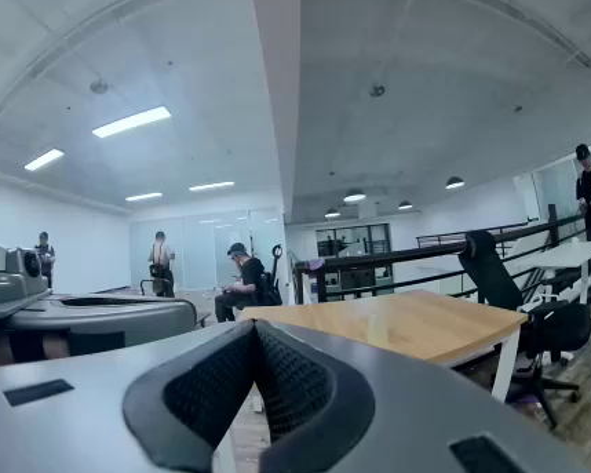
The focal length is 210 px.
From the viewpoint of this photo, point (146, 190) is 517 cm away.
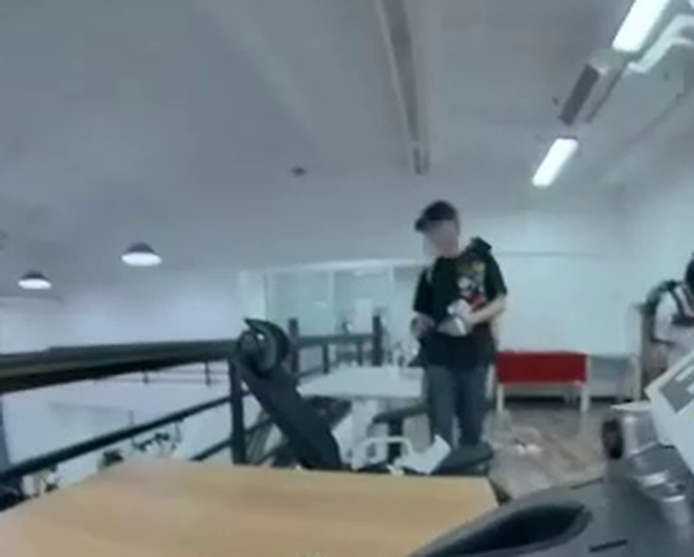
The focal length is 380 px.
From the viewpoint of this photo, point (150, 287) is 554 cm away.
